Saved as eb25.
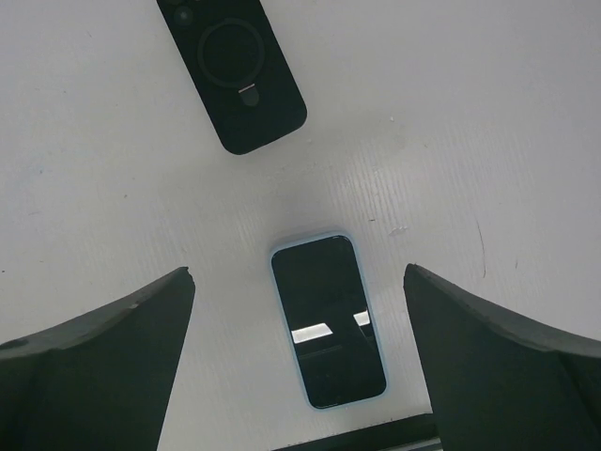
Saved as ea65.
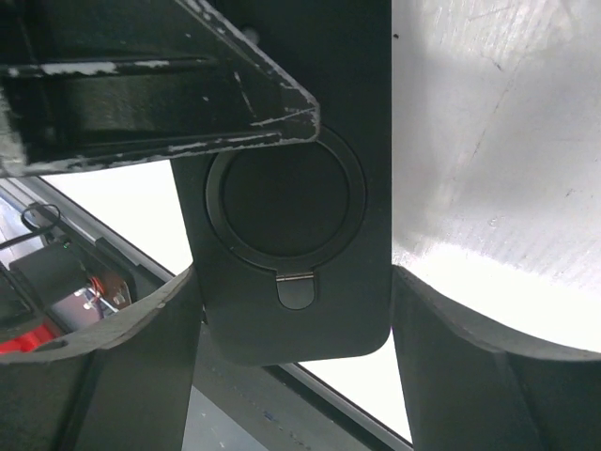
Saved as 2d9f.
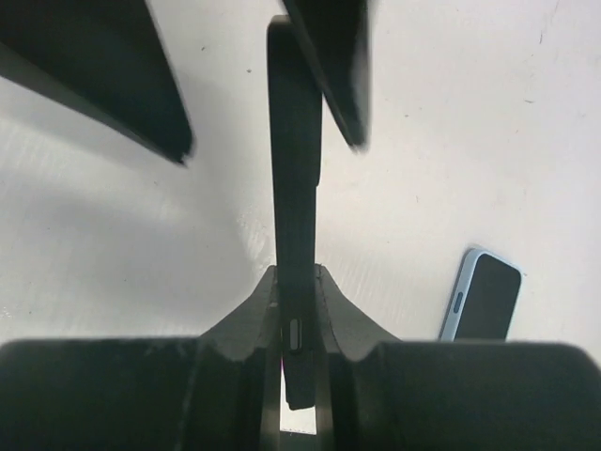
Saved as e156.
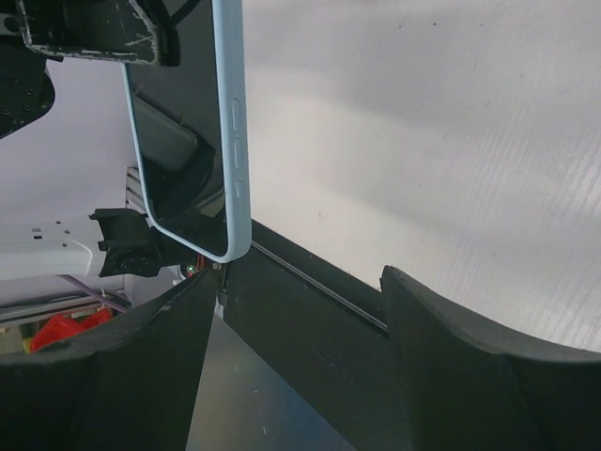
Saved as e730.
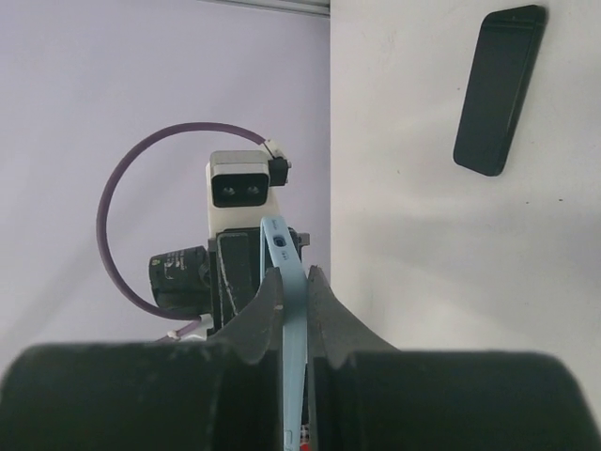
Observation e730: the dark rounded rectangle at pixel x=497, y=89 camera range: 13.4 in
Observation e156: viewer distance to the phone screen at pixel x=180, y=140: 6.1 in
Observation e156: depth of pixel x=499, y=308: 10.3 in
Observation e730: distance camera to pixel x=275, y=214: 11.6 in
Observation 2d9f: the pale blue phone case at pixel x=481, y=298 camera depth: 12.8 in
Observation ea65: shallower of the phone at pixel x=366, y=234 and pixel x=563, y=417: Pixel x=563, y=417
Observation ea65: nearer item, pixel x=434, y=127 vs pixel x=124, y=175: Pixel x=434, y=127
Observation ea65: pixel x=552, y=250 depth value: 5.3 in
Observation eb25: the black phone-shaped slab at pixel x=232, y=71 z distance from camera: 11.5 in
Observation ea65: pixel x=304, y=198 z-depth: 4.9 in
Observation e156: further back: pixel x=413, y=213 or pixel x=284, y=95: Pixel x=284, y=95
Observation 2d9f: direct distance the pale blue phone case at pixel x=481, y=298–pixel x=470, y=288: 0.7 in
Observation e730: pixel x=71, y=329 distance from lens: 30.2 in
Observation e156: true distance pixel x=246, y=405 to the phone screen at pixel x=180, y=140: 17.8 in
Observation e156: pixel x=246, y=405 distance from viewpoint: 20.0 in
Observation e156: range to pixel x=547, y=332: 9.5 in
